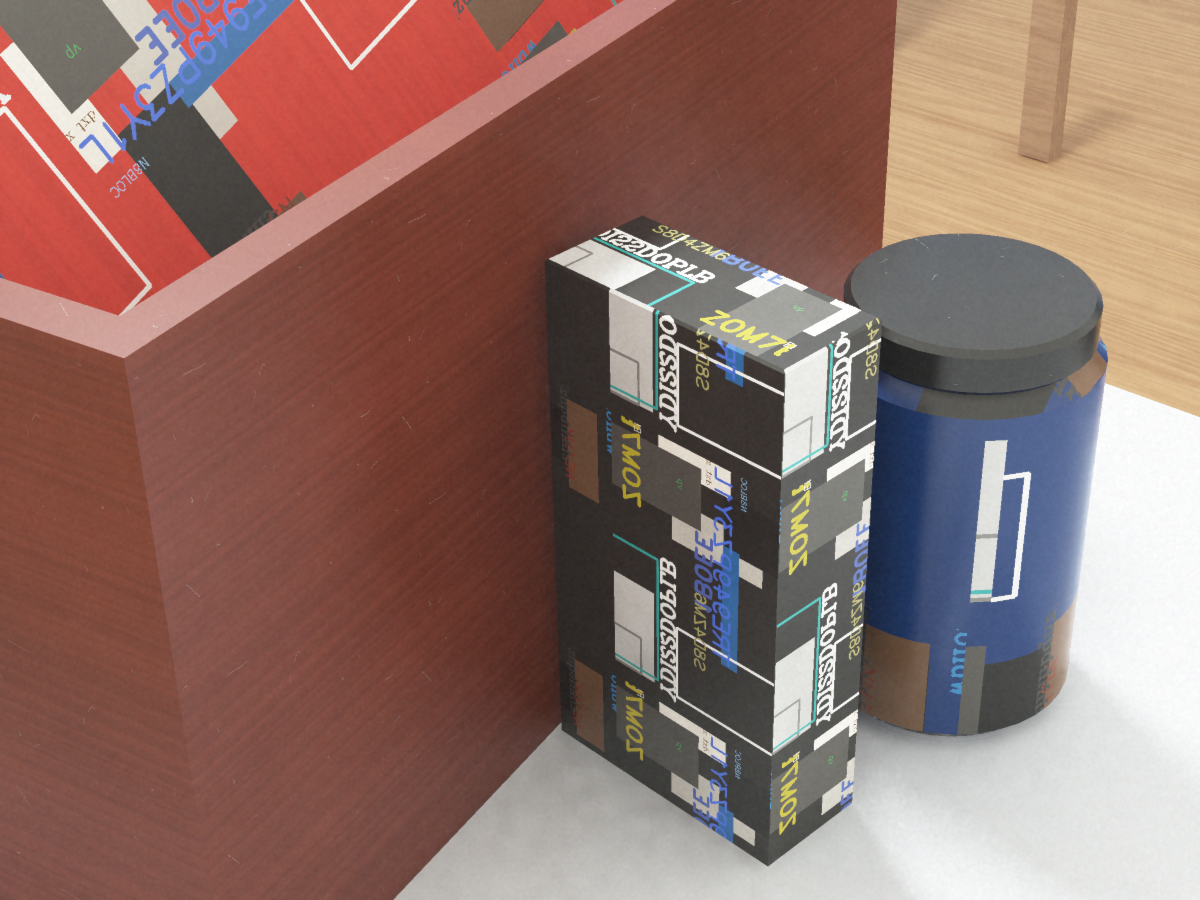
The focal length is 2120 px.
> Is the camera more than 30 centimeters away from the spot at (x=1080, y=890)?
yes
> Which one is more in the foreground, the spot at (x=131, y=763) or the spot at (x=893, y=235)?
the spot at (x=131, y=763)
> Check whether the distance from the camera to the box at (x=711, y=526) is below 36 centimeters.
no
> What depth does the camera see the jar at (x=976, y=477) at (cm)?
61.7 centimeters
> What's the depth to the spot at (x=952, y=431) (cm)?
61.0 centimeters
> Please tell me the depth of the spot at (x=888, y=833) as seen from the camera. Give it in cm.
64.1 centimeters
> If I'm looking through this camera, how far away is the spot at (x=710, y=526) (cm)?
58.4 centimeters
